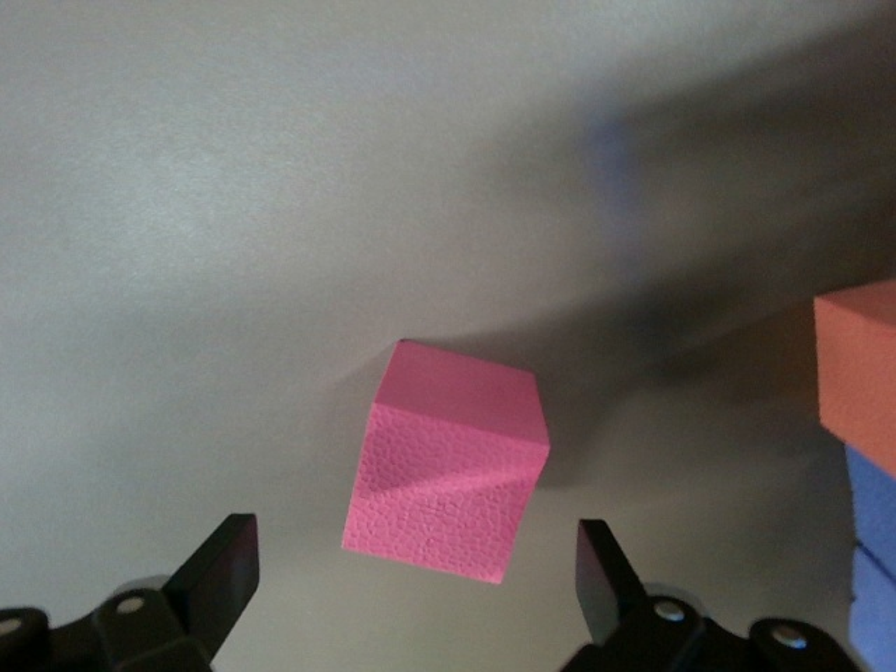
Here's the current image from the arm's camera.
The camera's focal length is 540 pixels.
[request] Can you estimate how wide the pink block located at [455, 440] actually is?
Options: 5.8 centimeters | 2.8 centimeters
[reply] 5.8 centimeters
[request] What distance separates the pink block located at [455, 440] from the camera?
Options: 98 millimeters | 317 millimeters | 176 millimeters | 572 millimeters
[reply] 176 millimeters
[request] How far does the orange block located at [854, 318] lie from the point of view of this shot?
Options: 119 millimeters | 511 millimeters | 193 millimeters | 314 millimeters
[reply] 193 millimeters
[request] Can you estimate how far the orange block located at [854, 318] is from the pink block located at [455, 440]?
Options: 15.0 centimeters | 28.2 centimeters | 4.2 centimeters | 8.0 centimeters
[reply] 15.0 centimeters
